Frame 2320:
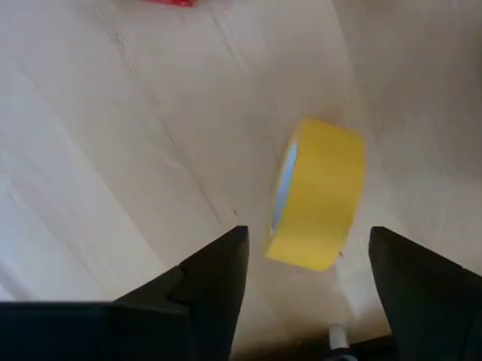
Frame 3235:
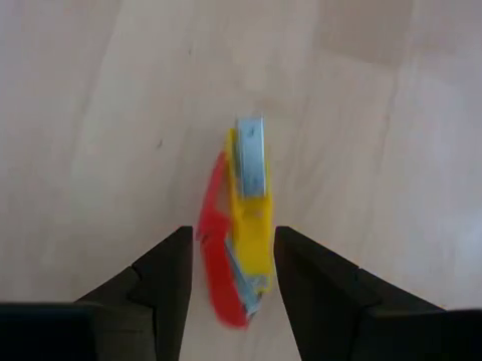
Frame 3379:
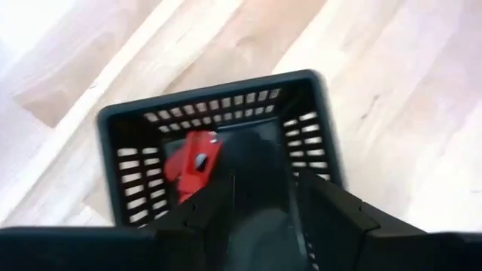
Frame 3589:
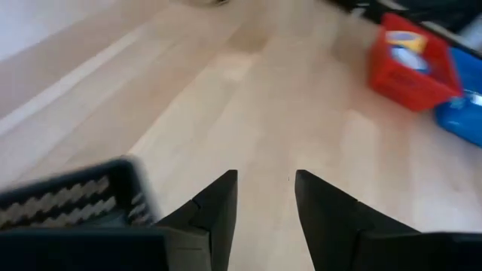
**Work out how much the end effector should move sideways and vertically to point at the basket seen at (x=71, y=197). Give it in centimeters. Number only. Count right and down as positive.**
-11, +2

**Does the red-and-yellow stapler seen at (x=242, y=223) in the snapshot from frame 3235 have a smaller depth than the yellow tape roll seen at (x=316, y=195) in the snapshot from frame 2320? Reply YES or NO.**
NO

